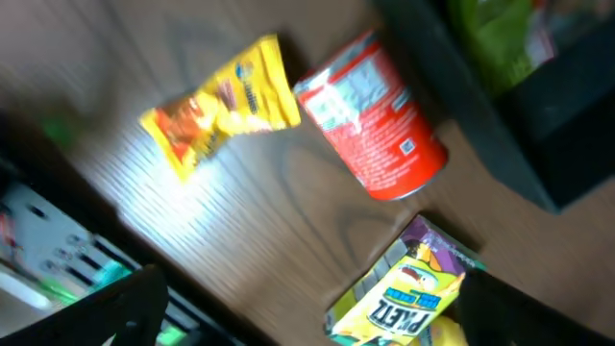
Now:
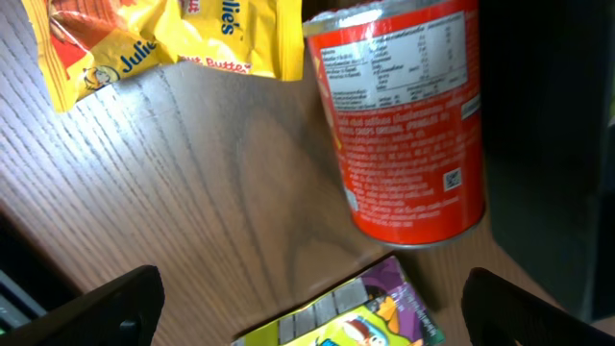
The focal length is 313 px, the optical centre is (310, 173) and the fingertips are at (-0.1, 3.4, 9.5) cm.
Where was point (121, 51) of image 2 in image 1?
[204, 141]
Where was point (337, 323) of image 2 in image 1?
[392, 274]
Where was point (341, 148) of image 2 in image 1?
[340, 152]
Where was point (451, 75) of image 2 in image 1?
[377, 90]
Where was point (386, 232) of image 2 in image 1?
[385, 192]
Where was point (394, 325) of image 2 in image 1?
[435, 264]
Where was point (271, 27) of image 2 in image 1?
[276, 100]
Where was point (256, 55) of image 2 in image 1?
[273, 118]
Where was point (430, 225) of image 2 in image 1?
[407, 178]
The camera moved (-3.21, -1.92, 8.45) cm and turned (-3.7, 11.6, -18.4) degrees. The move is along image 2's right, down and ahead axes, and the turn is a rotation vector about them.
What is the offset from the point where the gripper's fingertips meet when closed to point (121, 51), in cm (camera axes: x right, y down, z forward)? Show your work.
In image 1: (204, 141)
Lens distortion: small, but there's too little parallax to triangulate reliably
Depth ≈ 12.6 cm
Right of the camera = (x - centre x) × depth / focal length = (121 - 310) × 12.6 / 313 = -7.6 cm
Down from the camera = (y - centre y) × depth / focal length = (51 - 173) × 12.6 / 313 = -4.9 cm
From the fingertips = (right, down, depth) - fingertips = (-7.6, -4.9, 12.6) - (-0.1, 3.4, 9.5) = (-7.5, -8.3, 3.1) cm
Would closing now pinch that exact spot? no
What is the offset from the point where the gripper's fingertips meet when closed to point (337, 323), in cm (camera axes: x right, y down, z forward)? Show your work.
In image 1: (392, 274)
Lens distortion: small
With the camera's turn undone = (392, 274) rotated by (3.7, -11.6, 18.4) degrees = (296, 260)
Parallax in y = 260 - 323 = -63 px
Pixels from centre = 260 - 173 = 87 px
Depth = (focal length × move down - pixels from centre × move ahead) / parallax = (313 × (-1.92) - 87 × 8.45) / (-63) = (-600.96 - 735.15) / (-63) = -1336.11 / (-63) = 21.2 cm
Right of the camera = (x - centre x) × depth / focal length = (337 - 310) × 21.2 / 313 = 1.8 cm
Down from the camera = (y - centre y) × depth / focal length = (323 - 173) × 21.2 / 313 = 10.2 cm
From the fingertips = (right, down, depth) - fingertips = (1.8, 10.2, 21.2) - (-0.1, 3.4, 9.5) = (1.9, 6.8, 11.7) cm
Would closing now pinch that exact spot? no
